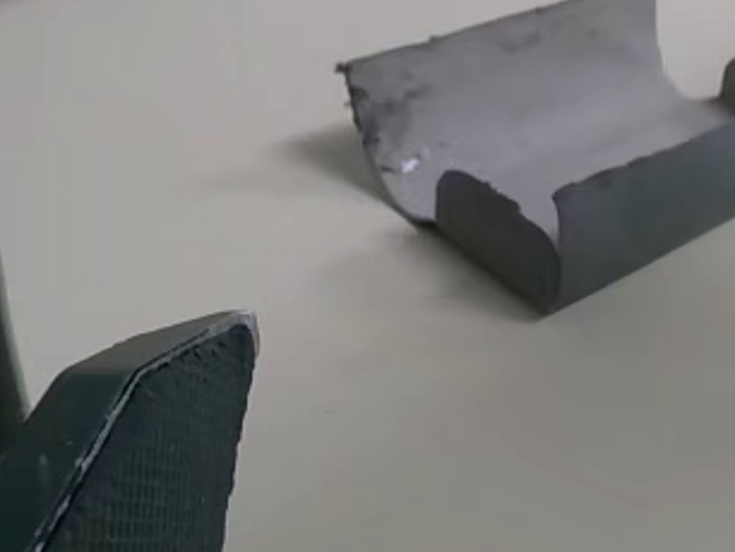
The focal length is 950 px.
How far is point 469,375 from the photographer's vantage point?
254mm

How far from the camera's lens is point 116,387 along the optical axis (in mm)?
75

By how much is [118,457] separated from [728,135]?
0.267 meters

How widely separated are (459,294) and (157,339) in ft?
0.648

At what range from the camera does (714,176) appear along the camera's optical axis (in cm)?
29.5

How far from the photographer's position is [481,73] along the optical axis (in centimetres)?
34.9

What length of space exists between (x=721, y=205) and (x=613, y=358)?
0.083m

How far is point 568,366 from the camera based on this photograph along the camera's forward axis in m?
0.255

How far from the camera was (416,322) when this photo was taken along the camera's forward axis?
27.2 centimetres

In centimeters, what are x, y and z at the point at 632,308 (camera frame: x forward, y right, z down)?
(27.2, 7.9, 1.0)

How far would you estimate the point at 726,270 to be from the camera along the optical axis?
0.934ft

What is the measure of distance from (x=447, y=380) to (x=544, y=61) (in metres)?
0.163

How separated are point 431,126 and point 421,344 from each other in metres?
0.111

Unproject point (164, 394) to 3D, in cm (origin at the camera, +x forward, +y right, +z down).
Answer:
(8.1, -1.6, 1.0)

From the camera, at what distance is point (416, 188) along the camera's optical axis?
32.5cm

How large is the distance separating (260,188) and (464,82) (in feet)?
0.277

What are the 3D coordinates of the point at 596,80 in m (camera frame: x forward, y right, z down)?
(0.374, 0.093, -0.080)

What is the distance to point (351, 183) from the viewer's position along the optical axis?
1.082 feet
